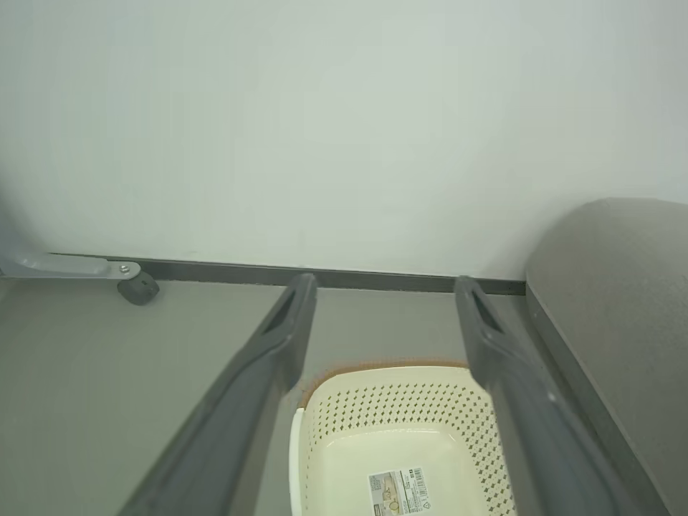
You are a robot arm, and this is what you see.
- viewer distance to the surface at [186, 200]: 63.4 cm
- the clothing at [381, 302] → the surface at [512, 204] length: no clothing visible
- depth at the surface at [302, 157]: 59.5 cm
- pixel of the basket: [325, 408]
